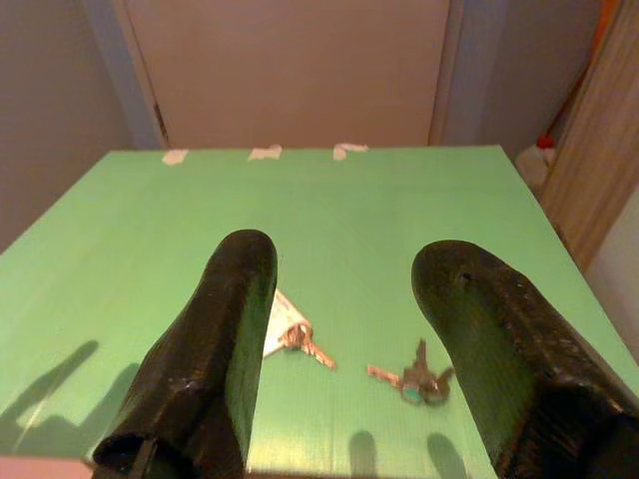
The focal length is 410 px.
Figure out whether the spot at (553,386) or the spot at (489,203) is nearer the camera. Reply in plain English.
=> Between the spot at (489,203) and the spot at (553,386), the one more in the foreground is the spot at (553,386).
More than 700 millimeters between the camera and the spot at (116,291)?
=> No
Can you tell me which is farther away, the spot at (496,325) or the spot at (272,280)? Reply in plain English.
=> Looking at the spot at (496,325) and the spot at (272,280), the one further back is the spot at (272,280).
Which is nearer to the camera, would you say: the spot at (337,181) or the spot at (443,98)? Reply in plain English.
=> Of the spot at (337,181) and the spot at (443,98), the camera is closer to the spot at (337,181).
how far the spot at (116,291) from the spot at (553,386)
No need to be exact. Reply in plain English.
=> The distance of the spot at (116,291) from the spot at (553,386) is about 384 millimeters.
